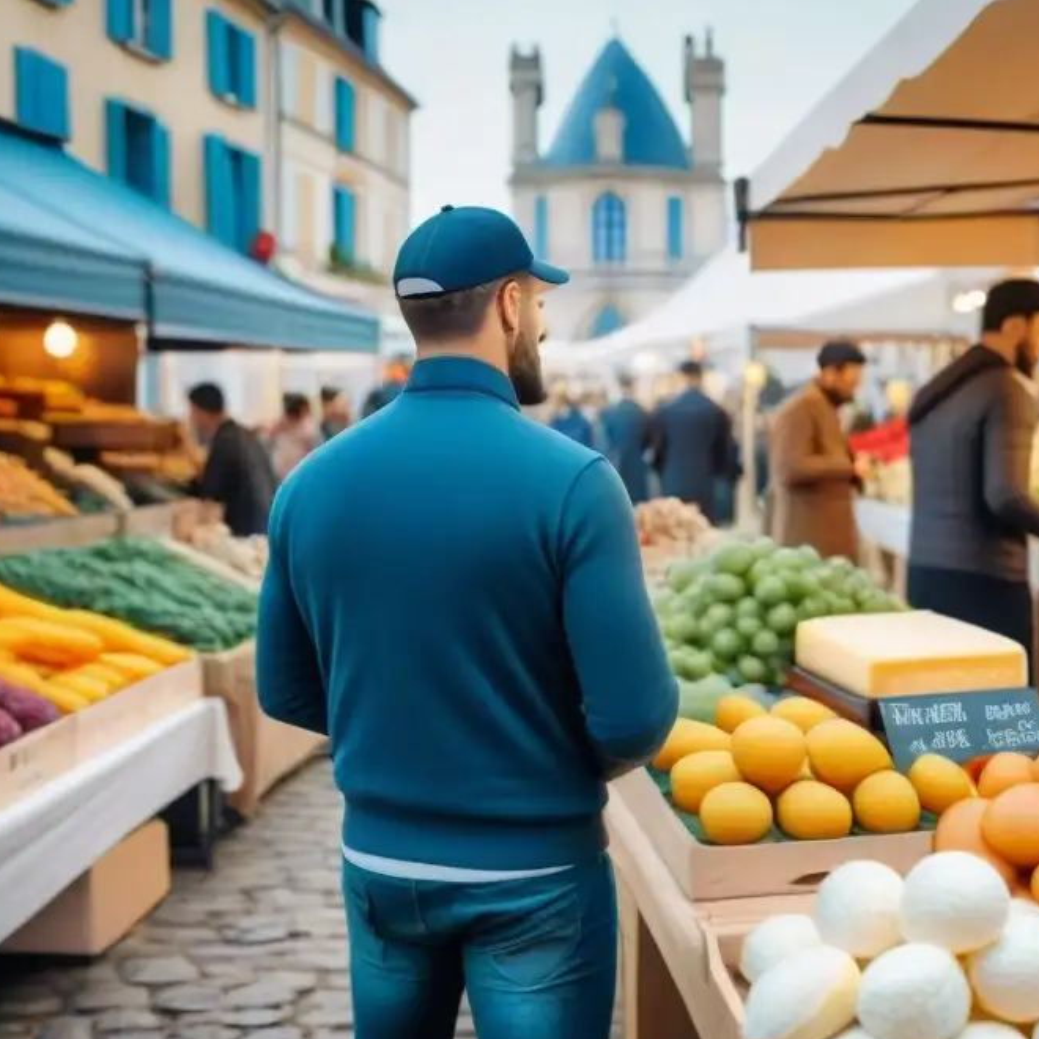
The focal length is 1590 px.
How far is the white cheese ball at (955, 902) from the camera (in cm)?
209.6
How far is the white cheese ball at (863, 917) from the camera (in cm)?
224.6
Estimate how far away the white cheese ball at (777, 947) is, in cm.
237.5
